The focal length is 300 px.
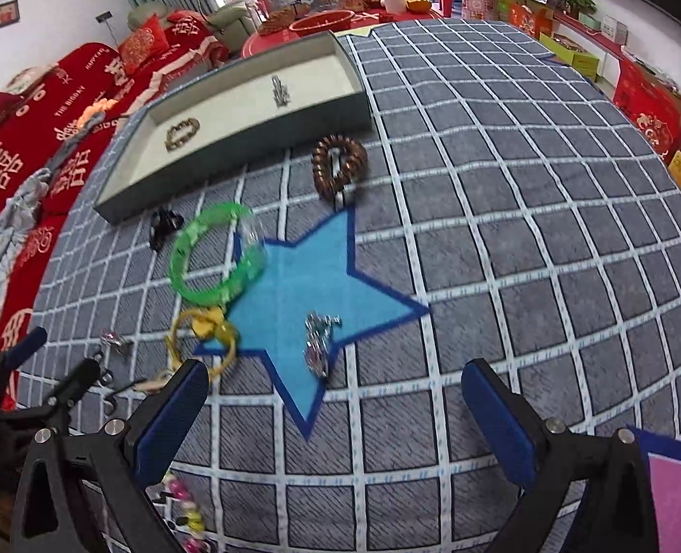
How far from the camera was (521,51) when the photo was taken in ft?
0.865

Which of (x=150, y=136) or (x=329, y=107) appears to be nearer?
(x=329, y=107)

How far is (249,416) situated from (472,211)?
0.573ft

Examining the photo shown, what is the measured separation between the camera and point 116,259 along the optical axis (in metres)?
0.233

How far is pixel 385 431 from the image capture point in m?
0.126

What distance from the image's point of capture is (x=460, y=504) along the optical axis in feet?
0.330

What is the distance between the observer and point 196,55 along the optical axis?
138.0cm

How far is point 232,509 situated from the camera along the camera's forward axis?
0.389 ft

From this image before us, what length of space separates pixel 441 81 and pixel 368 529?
357 mm

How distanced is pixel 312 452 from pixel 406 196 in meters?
0.158

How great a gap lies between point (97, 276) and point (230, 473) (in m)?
0.238

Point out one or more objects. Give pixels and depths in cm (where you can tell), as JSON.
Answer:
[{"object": "green bangle", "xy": [217, 254]}, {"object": "shallow tray", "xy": [254, 139], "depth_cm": 21.7}, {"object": "silver clip", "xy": [280, 90], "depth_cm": 28.1}, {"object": "sparkly charm", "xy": [319, 346], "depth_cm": 14.8}, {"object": "braided bracelet", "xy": [182, 134]}, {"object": "brown coil bracelet", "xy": [340, 165]}]

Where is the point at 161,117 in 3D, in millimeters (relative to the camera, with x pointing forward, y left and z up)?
(349, 269, 242)

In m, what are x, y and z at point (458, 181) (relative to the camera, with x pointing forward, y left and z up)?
(0.182, -0.078, 0.063)

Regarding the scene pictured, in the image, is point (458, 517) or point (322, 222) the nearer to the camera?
point (458, 517)

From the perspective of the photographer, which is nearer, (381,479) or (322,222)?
(381,479)

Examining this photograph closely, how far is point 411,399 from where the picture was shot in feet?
0.430

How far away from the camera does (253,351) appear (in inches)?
6.32
